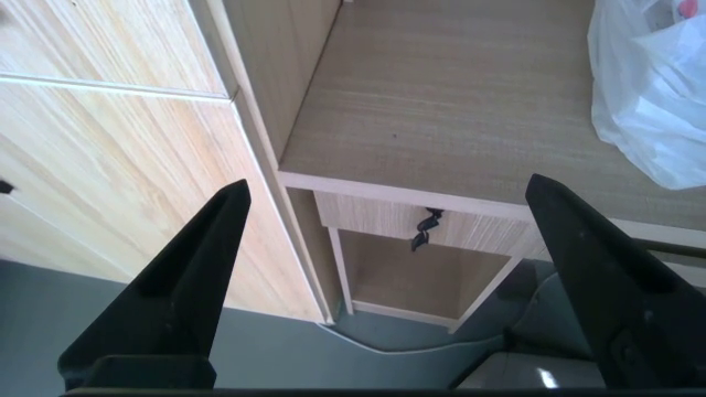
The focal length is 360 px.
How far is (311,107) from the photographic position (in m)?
0.41

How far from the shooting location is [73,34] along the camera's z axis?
0.814 ft

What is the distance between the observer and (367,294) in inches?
34.18

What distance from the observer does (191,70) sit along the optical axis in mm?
256

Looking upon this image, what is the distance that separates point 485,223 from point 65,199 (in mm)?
563

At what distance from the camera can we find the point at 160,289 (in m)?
0.09

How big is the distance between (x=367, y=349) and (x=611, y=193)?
2.327 feet

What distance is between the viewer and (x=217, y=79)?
260 millimetres

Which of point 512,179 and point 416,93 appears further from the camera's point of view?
point 416,93

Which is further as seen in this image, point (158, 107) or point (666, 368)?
point (158, 107)

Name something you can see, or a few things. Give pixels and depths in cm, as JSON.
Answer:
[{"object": "drawer key", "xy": [425, 225], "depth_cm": 38.5}]

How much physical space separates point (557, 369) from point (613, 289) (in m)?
0.97

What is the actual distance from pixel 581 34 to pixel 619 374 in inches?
21.11

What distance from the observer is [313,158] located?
0.38 meters

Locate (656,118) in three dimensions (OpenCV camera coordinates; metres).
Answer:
(0.275, -0.078, 0.319)

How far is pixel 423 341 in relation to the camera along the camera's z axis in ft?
3.00

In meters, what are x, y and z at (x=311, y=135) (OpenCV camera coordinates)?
(-0.042, -0.076, 0.393)

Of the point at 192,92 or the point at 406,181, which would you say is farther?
the point at 406,181
